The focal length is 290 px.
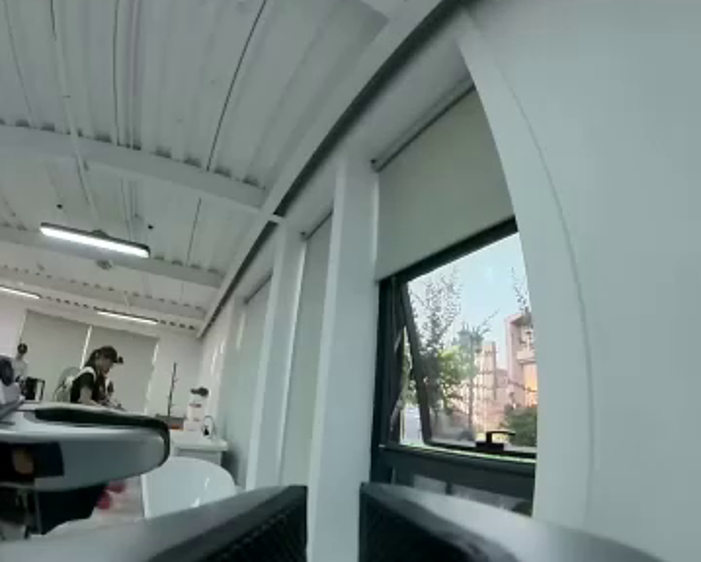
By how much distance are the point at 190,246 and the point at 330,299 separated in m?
2.578

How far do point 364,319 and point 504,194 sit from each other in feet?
2.382

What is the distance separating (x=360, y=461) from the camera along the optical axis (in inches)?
40.17

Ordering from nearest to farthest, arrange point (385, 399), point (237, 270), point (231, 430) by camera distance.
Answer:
point (385, 399) → point (231, 430) → point (237, 270)

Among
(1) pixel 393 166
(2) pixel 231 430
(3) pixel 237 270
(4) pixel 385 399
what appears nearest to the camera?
(4) pixel 385 399

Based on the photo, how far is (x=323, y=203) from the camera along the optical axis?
2069 millimetres

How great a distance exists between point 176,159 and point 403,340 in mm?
2096

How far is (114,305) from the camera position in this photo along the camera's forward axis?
360.2 centimetres

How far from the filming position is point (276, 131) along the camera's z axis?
1.870 m

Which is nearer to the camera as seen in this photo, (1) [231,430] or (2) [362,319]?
(2) [362,319]

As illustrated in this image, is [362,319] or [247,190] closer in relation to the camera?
[362,319]

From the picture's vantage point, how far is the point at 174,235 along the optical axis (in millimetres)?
2911

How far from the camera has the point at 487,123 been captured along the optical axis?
41.73 inches

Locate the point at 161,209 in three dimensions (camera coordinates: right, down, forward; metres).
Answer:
(-1.774, -0.739, 2.516)

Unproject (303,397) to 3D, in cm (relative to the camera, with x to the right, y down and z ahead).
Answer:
(-27.2, 67.5, 161.1)

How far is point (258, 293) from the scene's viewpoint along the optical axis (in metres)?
3.142

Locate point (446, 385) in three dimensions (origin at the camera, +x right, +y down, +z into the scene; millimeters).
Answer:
(411, 429, 1165)

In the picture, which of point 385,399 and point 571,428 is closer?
point 571,428

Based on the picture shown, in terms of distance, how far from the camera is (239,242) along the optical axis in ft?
9.948

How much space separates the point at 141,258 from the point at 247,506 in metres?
4.018

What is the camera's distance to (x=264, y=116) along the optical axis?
1.758 metres

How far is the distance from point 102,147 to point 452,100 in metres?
2.306

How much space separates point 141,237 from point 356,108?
270.8cm
